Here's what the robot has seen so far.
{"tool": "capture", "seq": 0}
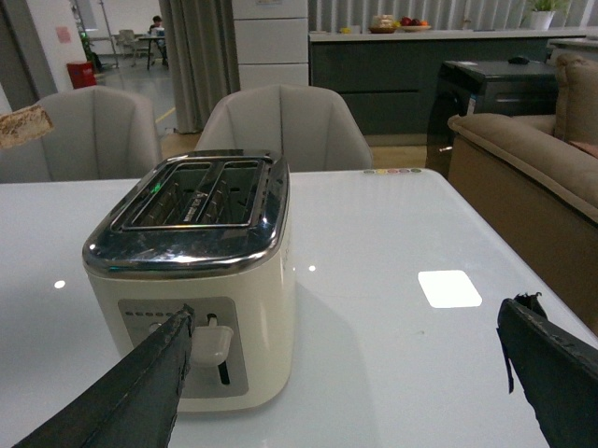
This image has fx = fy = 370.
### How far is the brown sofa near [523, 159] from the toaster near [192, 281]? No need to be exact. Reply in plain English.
Measured point to point, the brown sofa near [523, 159] and the toaster near [192, 281] are 51 inches apart.

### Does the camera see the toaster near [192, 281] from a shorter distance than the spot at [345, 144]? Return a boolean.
True

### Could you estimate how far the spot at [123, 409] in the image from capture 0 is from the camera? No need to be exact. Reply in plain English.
The spot at [123, 409] in the image from capture 0 appears at a camera distance of 3 inches.

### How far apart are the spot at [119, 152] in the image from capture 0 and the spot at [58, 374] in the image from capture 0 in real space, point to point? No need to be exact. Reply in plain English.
Taking depth into account, the spot at [119, 152] in the image from capture 0 and the spot at [58, 374] in the image from capture 0 are 30 inches apart.

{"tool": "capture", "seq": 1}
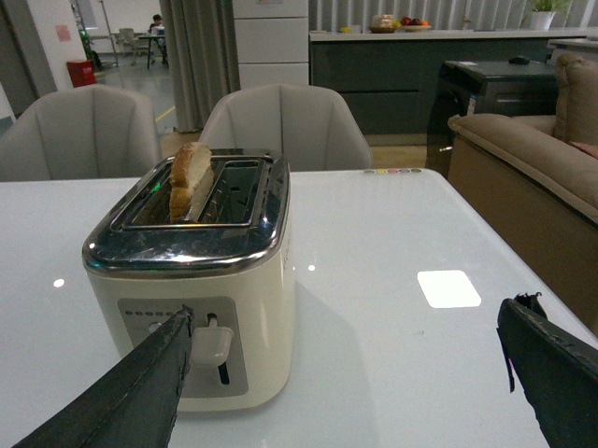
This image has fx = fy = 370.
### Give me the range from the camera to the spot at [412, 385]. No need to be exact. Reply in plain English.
Relative to the camera, the spot at [412, 385] sits at a depth of 15 inches.

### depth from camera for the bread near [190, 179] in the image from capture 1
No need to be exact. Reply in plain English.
Relative to the camera, the bread near [190, 179] in the image from capture 1 sits at a depth of 13 inches.

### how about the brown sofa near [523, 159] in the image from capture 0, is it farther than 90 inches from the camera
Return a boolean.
False

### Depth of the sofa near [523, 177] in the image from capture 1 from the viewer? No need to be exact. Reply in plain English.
The distance from the camera to the sofa near [523, 177] in the image from capture 1 comes out to 48 inches.

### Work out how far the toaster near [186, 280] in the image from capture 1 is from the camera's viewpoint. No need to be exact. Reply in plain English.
The toaster near [186, 280] in the image from capture 1 has a depth from the camera of 10 inches.

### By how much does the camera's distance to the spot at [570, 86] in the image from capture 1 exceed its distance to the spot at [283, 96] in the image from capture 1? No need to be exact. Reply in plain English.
The spot at [570, 86] in the image from capture 1 is more remote from the camera than the spot at [283, 96] in the image from capture 1 by 17 inches.

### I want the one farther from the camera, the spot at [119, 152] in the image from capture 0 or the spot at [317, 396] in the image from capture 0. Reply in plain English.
Of the two, the spot at [119, 152] in the image from capture 0 and the spot at [317, 396] in the image from capture 0, the farther is the spot at [119, 152] in the image from capture 0.

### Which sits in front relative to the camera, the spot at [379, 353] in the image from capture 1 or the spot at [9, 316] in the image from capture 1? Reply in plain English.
Between the spot at [379, 353] in the image from capture 1 and the spot at [9, 316] in the image from capture 1, the one more in the foreground is the spot at [379, 353] in the image from capture 1.

